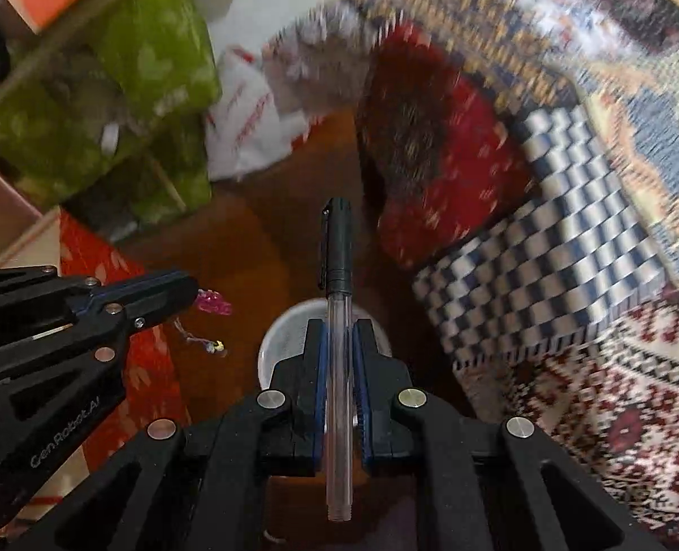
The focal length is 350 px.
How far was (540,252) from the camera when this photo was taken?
210 millimetres

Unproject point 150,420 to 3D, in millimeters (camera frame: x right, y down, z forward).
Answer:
(-320, 255, 497)

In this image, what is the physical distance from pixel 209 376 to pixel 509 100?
70.1 centimetres

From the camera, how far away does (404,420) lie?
75mm

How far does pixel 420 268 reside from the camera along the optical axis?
1.023ft

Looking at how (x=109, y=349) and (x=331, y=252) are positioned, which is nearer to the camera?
(x=109, y=349)

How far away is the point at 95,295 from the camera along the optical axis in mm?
116

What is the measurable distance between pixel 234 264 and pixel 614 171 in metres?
0.72

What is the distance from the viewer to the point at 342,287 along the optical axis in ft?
0.45

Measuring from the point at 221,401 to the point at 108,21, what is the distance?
0.70 m

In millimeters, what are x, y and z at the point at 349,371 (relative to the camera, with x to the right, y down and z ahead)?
(3, 34, 120)

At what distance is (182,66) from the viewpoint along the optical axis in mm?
417

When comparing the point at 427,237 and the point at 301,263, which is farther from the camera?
the point at 301,263

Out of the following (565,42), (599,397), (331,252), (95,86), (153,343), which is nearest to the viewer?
(331,252)

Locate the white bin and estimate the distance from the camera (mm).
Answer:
(286, 330), 520 mm

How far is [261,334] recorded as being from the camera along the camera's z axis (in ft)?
2.29

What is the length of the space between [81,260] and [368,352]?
60.5cm

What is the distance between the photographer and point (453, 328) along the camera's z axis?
0.30 meters

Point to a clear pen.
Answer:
[337,324]
